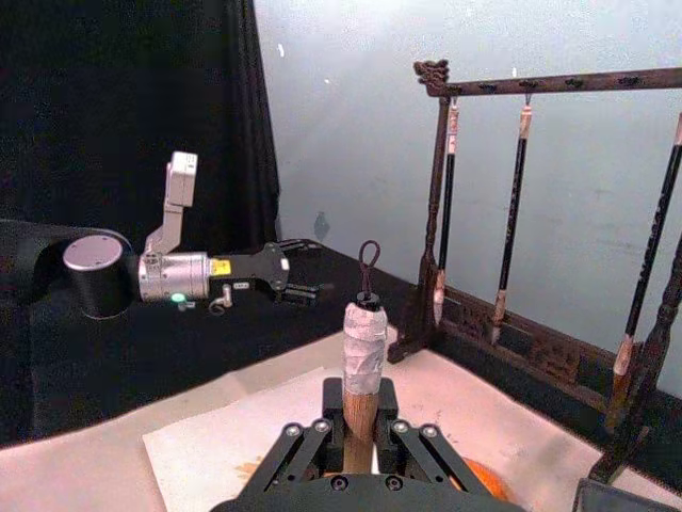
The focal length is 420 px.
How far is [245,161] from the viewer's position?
3.594 feet

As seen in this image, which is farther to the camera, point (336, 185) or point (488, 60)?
point (336, 185)

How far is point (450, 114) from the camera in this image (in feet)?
1.482

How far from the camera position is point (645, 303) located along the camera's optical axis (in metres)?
0.491

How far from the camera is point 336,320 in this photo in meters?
0.673

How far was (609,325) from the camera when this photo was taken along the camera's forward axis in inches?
20.84

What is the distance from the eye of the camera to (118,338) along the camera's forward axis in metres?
0.637

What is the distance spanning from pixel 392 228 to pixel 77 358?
1.850 feet

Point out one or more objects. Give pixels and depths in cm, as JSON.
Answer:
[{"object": "brush", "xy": [362, 352], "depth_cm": 13.0}]

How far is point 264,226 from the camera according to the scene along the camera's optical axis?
1165 mm

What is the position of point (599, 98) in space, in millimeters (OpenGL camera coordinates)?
(302, 183, -482)

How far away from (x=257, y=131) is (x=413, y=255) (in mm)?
565

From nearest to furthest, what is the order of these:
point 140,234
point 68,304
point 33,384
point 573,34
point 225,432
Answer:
point 225,432
point 573,34
point 33,384
point 68,304
point 140,234

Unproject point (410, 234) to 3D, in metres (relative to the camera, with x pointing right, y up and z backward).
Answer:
(0.134, 0.041, -0.782)

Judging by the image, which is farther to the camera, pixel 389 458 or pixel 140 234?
pixel 140 234

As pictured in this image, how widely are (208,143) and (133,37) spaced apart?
10.62 inches

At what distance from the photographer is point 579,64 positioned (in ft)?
1.609

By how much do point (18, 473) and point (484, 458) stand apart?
0.448 m
